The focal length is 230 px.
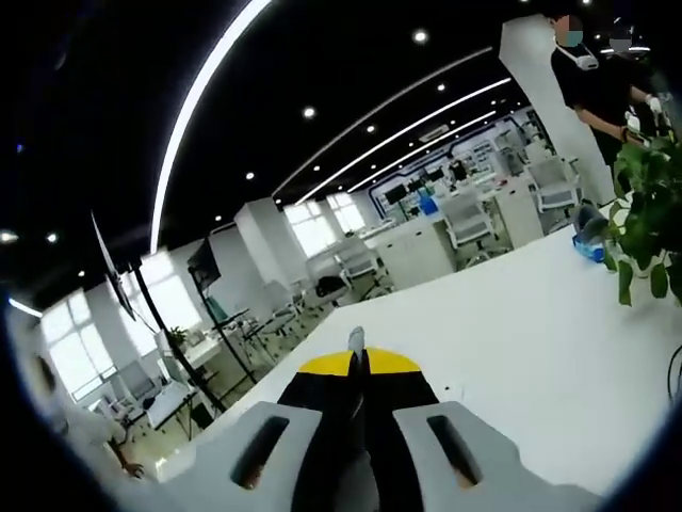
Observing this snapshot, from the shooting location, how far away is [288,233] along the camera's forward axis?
484.1 centimetres

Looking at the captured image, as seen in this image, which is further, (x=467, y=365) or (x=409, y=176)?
(x=409, y=176)

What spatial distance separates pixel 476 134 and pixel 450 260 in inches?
174.61

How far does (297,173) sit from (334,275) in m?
2.600

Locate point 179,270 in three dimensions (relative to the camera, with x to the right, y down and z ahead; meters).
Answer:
(-3.650, 0.443, 3.727)

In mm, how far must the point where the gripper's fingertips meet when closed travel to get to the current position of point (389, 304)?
829

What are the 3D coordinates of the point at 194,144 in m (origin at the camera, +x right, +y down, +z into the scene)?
(-2.094, -1.392, 2.210)

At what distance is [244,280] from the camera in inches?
181.75

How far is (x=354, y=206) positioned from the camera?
18.070 feet

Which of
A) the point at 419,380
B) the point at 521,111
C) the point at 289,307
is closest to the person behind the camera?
the point at 419,380

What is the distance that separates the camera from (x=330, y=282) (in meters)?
2.765

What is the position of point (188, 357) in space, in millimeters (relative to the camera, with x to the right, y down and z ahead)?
(-1767, 1166, 1736)

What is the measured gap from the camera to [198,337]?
234.1cm

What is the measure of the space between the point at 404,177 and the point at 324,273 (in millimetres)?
3588

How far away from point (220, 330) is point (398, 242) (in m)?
2.194

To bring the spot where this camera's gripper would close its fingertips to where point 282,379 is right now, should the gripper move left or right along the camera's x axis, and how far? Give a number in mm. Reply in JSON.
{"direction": "left", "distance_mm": 262}

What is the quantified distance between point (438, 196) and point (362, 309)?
8.210 feet

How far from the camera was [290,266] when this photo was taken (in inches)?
178.63

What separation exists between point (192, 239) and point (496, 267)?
17.704 feet

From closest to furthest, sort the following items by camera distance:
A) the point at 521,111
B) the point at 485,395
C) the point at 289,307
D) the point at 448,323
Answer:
the point at 485,395, the point at 448,323, the point at 289,307, the point at 521,111

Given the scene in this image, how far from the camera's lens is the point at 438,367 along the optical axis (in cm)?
42.5

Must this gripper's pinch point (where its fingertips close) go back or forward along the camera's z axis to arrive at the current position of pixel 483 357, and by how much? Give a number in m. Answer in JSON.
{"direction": "forward", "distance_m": 0.243}

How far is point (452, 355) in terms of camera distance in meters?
0.437

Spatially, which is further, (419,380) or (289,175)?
(289,175)

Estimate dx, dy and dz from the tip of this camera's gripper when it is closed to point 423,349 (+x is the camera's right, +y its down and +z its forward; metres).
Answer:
(0.172, 0.202, 0.394)

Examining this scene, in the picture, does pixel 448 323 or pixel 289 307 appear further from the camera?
pixel 289 307

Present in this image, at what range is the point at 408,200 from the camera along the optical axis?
520.8 centimetres
